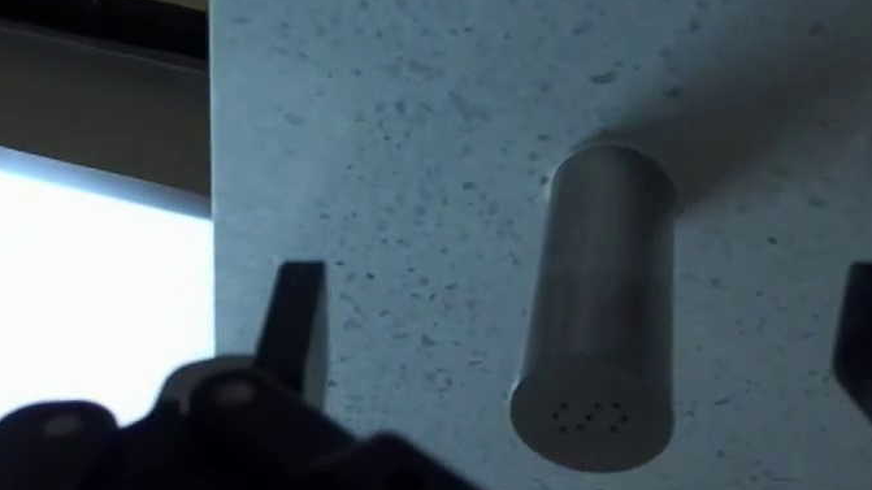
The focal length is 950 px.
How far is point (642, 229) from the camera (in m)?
0.222
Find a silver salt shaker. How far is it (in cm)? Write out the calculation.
Location: (604, 285)
Edges: (532, 305), (672, 307)
Size in pixels = sqrt((672 - 532)^2 + (307 - 305)^2) = 140 px
Real size: about 3.0 cm
Distance from the camera = focal length * real size / size in pixels = 950 * 3.0 / 140 = 20.4 cm
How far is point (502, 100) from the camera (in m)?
0.247
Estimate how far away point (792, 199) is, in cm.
24.5
